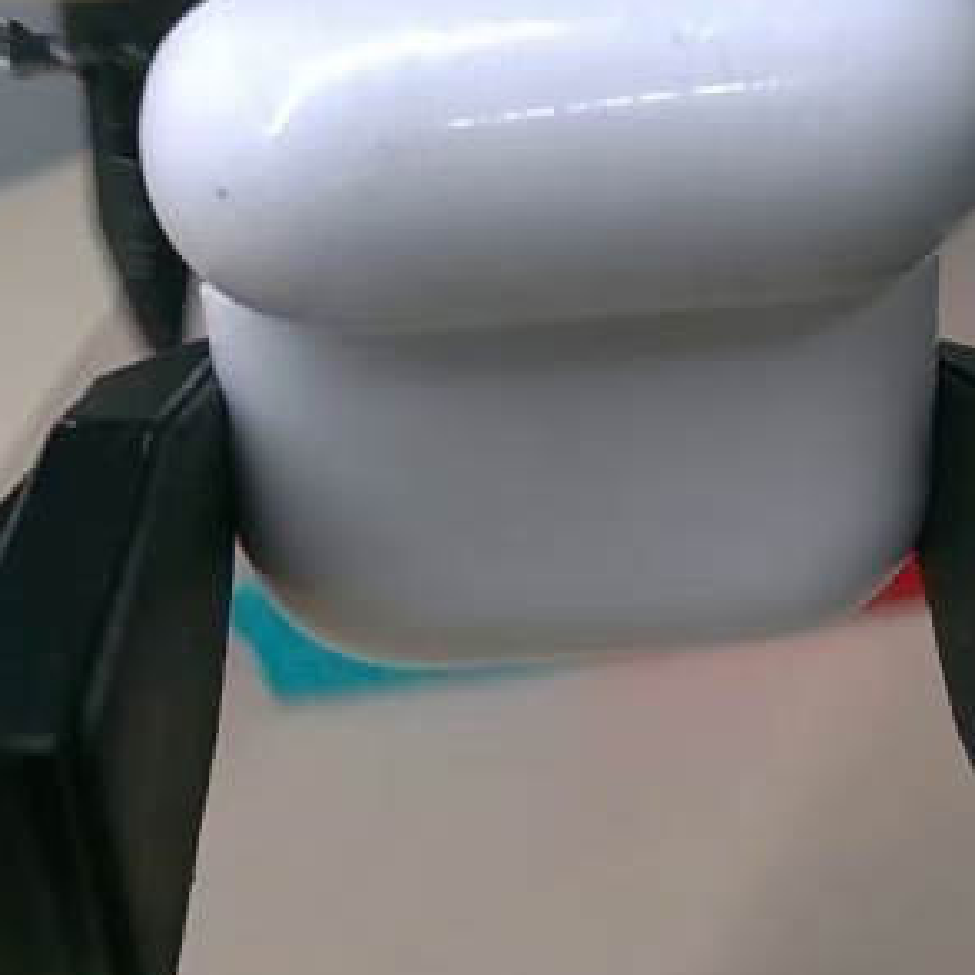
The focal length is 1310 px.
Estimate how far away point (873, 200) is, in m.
0.07
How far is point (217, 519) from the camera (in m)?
0.09
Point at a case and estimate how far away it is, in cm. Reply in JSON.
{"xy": [582, 293], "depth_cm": 7.5}
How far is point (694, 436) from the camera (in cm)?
8.5
